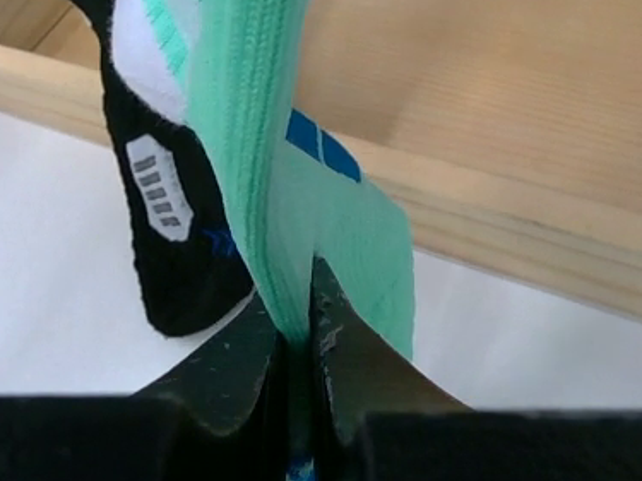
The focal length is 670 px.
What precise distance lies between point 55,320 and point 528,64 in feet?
0.879

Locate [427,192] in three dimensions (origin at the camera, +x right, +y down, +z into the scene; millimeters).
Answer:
(41, -19, 259)

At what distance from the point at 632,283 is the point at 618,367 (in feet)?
0.115

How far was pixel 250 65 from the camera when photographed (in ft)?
0.245

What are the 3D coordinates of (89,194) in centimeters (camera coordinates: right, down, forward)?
(-12.6, -2.5, 36.4)

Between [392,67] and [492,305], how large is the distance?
14.5 centimetres

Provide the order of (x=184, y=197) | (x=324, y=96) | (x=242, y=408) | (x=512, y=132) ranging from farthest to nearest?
(x=324, y=96), (x=512, y=132), (x=184, y=197), (x=242, y=408)

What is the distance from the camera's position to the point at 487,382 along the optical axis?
26.7 cm

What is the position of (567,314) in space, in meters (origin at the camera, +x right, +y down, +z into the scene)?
(0.099, 0.029, 0.273)

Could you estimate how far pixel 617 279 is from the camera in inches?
9.81

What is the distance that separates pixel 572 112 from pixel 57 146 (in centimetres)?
28.4

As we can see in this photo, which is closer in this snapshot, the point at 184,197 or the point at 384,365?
the point at 384,365

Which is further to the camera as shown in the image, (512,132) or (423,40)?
(423,40)

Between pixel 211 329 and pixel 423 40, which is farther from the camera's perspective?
pixel 423 40

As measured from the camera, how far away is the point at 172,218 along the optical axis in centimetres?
29.9

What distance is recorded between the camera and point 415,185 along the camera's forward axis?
260 mm

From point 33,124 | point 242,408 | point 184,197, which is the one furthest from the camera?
point 33,124

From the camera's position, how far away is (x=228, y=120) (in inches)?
3.15

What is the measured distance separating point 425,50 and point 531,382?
18.6cm

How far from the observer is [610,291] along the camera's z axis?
0.258m

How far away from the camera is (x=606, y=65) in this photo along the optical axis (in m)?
0.326

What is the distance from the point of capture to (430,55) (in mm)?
355

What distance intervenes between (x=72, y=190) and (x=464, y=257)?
0.216 metres
